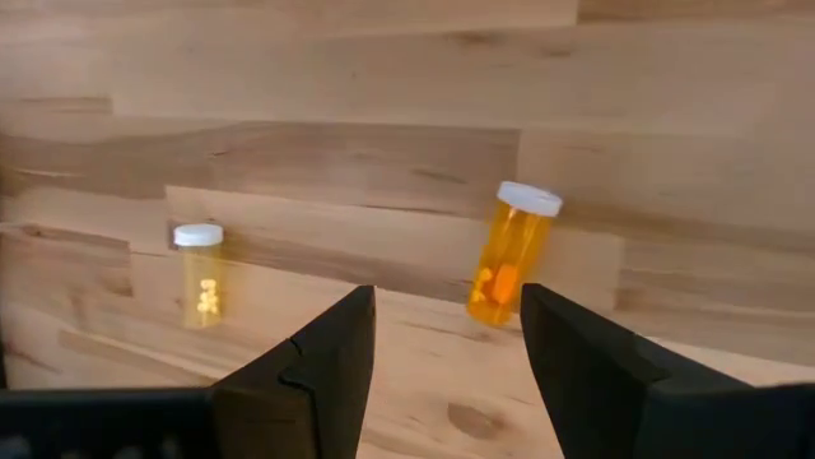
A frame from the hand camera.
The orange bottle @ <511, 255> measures 23 millimetres across.
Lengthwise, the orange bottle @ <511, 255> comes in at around 68 millimetres.
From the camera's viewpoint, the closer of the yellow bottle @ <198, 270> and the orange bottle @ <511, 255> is the orange bottle.
